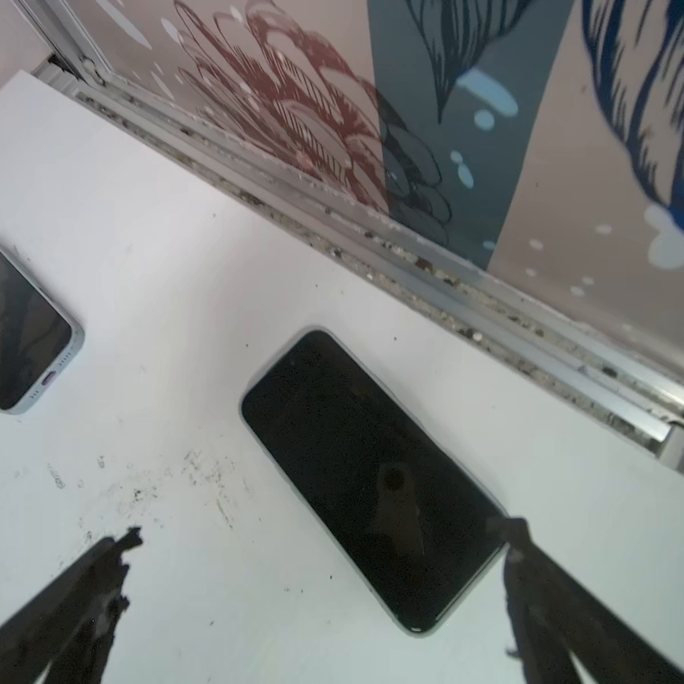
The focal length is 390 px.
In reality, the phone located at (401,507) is 3 inches wide.
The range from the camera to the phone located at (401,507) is 8 inches.
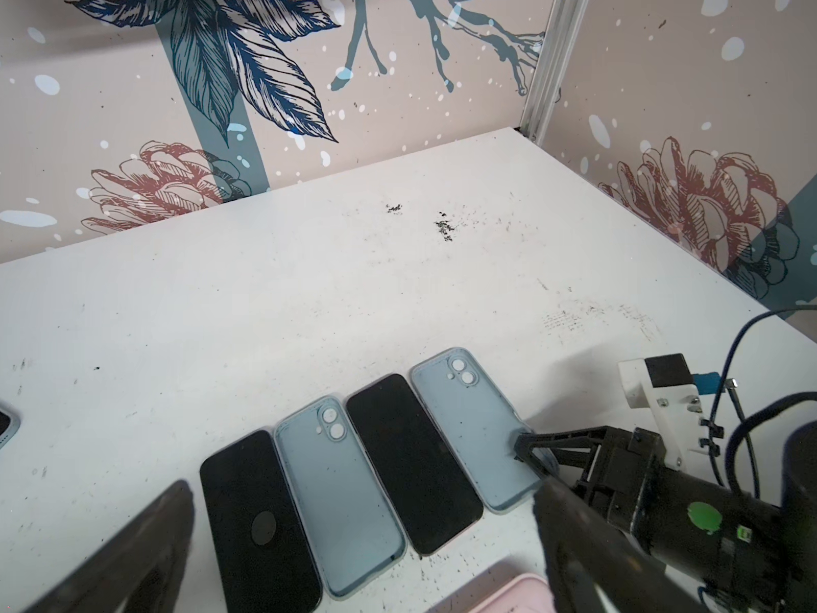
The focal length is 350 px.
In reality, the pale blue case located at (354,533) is 3 inches wide.
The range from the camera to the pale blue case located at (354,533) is 12 inches.
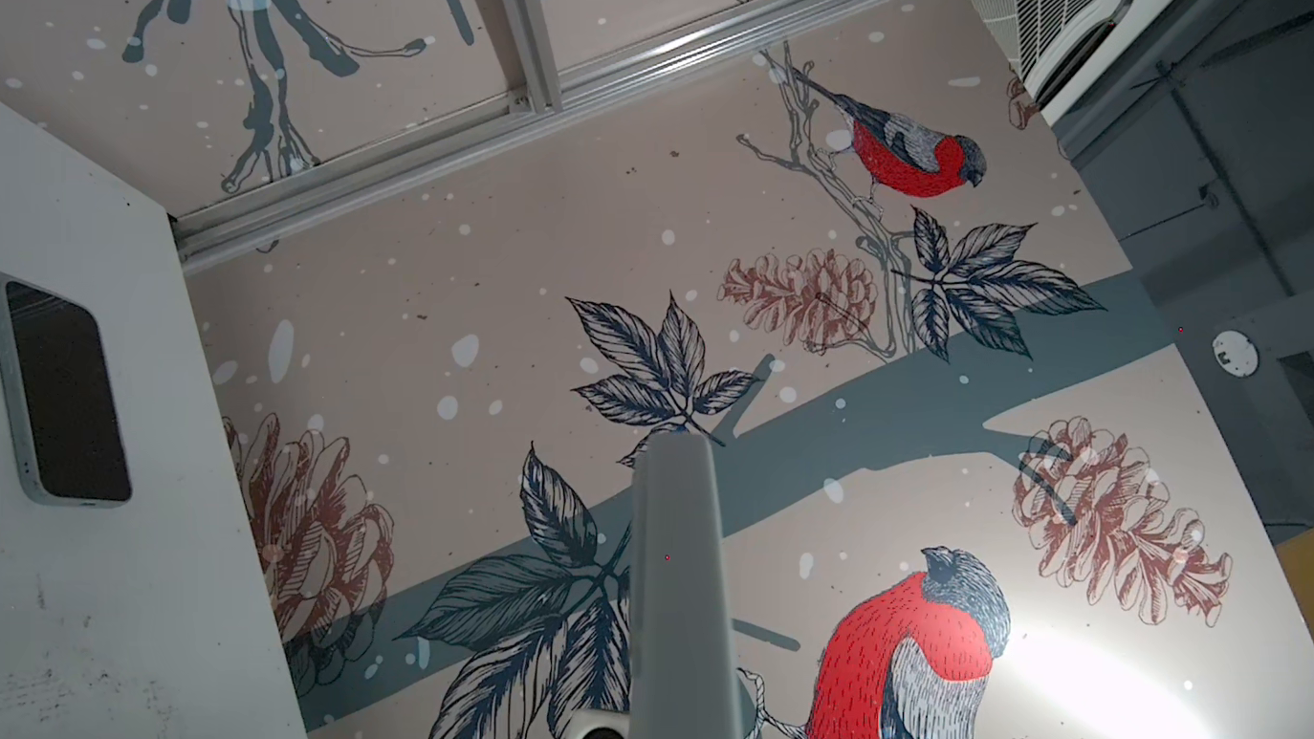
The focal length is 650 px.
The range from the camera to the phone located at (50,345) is 18 inches.
